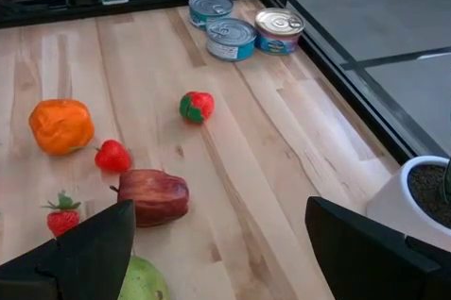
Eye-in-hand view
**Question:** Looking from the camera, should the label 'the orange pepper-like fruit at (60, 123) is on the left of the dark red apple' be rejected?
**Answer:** no

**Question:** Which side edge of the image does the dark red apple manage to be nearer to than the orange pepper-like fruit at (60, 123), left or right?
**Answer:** right

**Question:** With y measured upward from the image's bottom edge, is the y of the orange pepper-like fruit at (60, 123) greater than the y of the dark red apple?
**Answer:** yes

